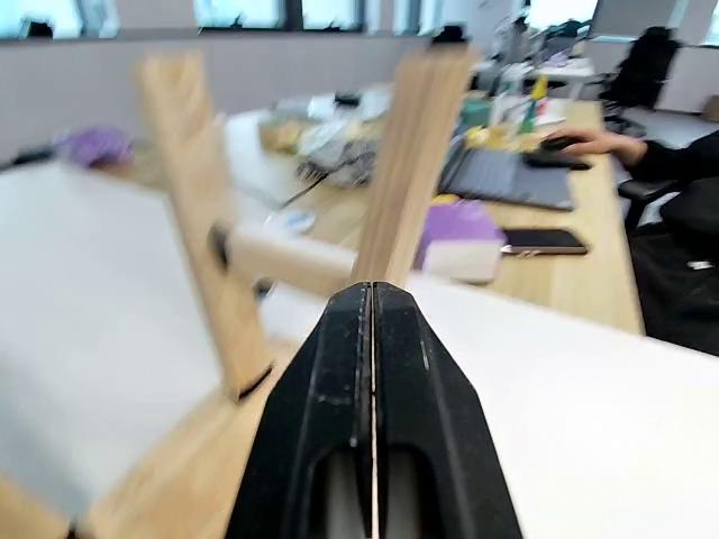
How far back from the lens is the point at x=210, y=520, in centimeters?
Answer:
Approximately 19.2 cm.
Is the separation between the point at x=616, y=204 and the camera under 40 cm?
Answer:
nope
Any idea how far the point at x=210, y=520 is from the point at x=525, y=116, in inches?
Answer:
Approximately 45.5 in.
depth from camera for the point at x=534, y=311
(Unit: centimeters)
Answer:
It's about 38.4 cm away.
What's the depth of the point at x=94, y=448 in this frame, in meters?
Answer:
That's 0.248 m.
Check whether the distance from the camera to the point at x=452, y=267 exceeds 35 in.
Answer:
nope
